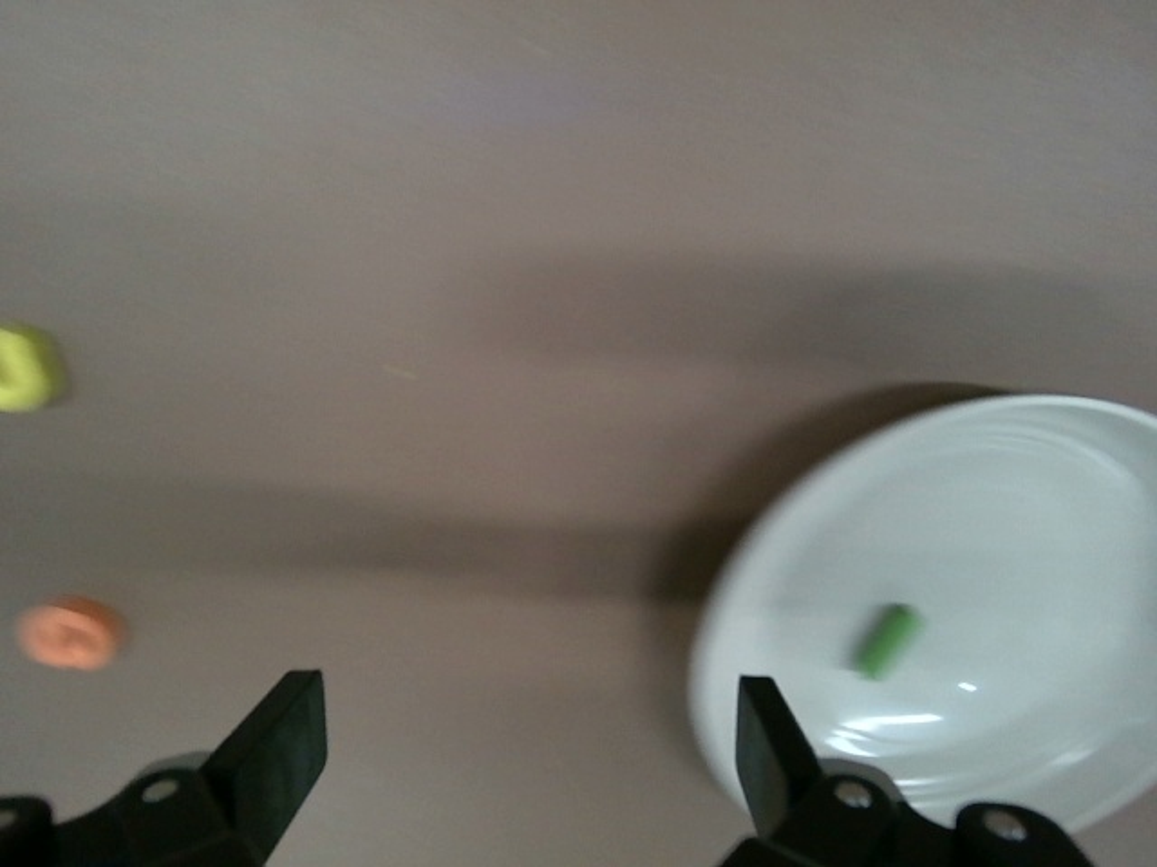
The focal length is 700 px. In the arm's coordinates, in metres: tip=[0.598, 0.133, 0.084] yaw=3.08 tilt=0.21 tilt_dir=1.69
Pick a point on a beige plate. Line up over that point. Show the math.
Beige plate: at (1013, 596)
Spot straight below the gripper: (540, 526)
Offset right in the picture ≈ 0.178 m
Offset up in the picture ≈ -0.035 m
Picture right, in the arm's axes = (cos(yaw), sin(yaw)) = (cos(3.08), sin(3.08)) = (-0.998, 0.062)
Picture up, in the arm's axes = (-sin(yaw), cos(yaw)) = (-0.062, -0.998)
Move = offset right × picture right + offset up × picture up = 0.178 × (-0.998, 0.062) + (-0.035) × (-0.062, -0.998) = (-0.175, 0.046) m
Goal = tip + move = (0.598, 0.133) + (-0.175, 0.046) = (0.423, 0.179) m
Length of the move = √((-0.175)² + 0.046²) = 0.181 m
Lined up already (within 0.02 m)? 0.181 ≥ 0.02, so no
